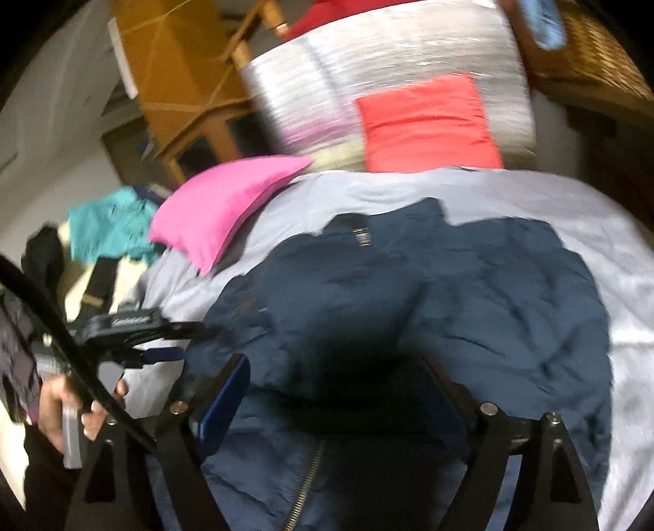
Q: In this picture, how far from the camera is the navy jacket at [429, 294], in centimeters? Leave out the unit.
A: 21.4
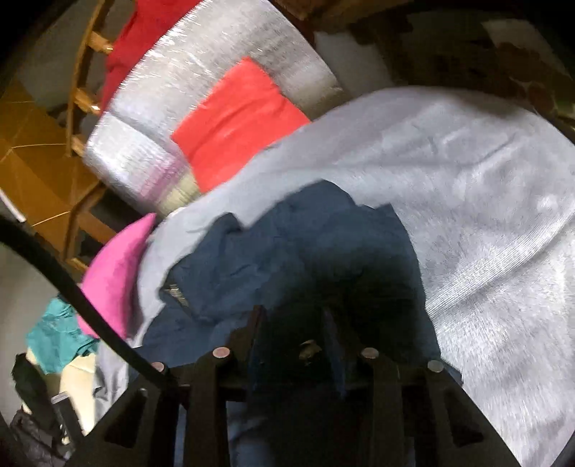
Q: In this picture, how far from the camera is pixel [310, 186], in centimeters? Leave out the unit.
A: 20.3
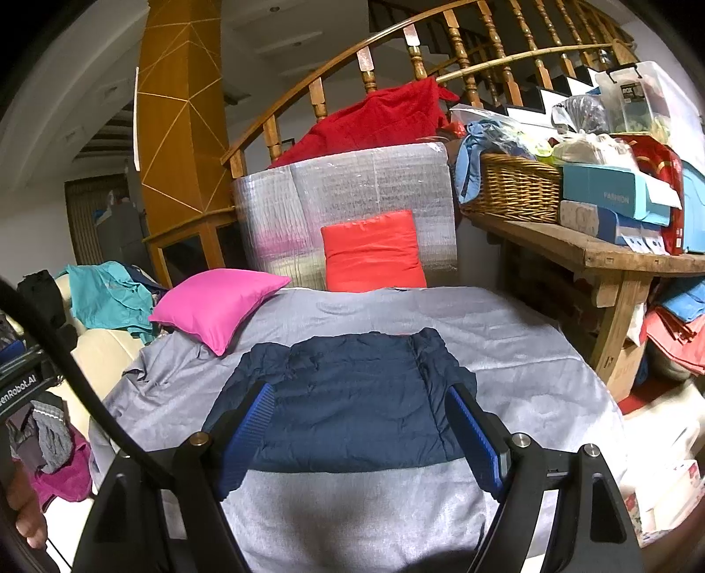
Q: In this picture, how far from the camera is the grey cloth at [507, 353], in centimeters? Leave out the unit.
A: 53.1
